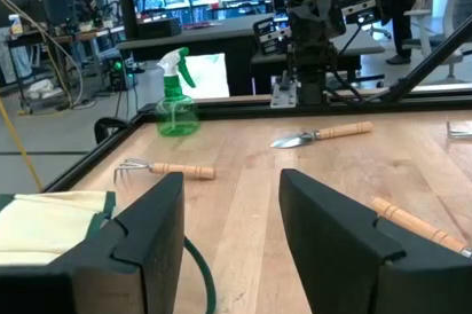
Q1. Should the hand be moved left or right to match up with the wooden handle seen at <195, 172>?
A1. left

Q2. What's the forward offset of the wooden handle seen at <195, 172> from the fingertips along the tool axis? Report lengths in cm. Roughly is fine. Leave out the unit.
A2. 38

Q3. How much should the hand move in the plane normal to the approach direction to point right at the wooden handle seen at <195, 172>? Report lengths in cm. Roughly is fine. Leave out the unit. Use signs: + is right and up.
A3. [-1, -20]

